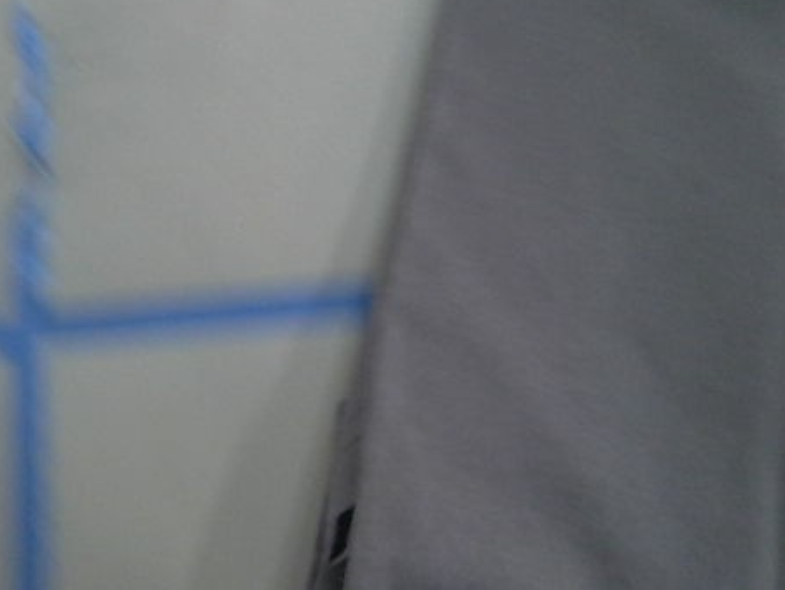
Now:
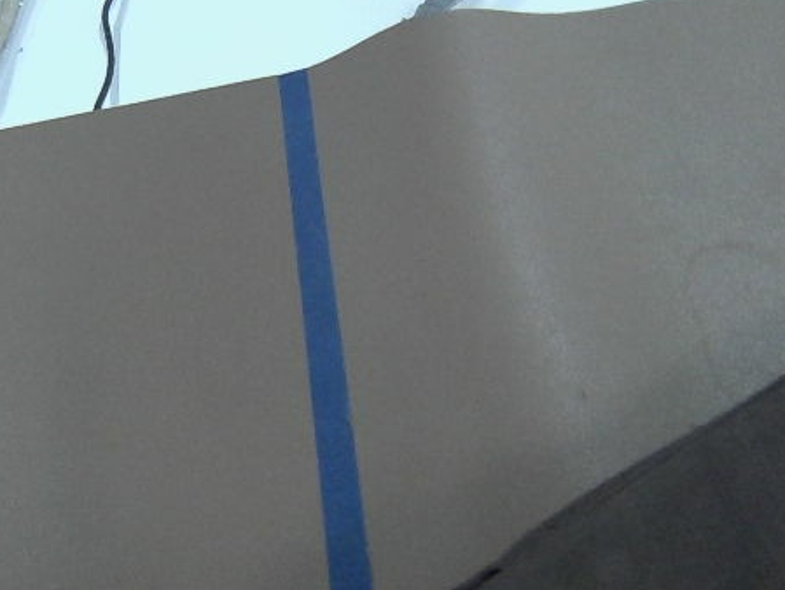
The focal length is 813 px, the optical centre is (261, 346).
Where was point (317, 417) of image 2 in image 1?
out of view
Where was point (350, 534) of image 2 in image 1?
out of view
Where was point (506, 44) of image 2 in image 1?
out of view
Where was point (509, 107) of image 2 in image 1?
out of view
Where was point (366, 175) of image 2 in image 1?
out of view
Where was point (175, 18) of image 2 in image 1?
out of view
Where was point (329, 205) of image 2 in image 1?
out of view
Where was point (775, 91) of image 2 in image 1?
out of view
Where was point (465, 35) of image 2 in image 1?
out of view
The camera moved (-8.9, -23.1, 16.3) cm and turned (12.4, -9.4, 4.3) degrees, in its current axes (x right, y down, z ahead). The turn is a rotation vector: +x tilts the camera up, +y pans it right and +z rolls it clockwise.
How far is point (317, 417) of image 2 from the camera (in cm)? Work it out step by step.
In image 1: out of view, so can't triangulate
Depth ≈ 21.6 cm
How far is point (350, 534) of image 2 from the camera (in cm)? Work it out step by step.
In image 1: out of view, so can't triangulate
Depth ≈ 19.9 cm
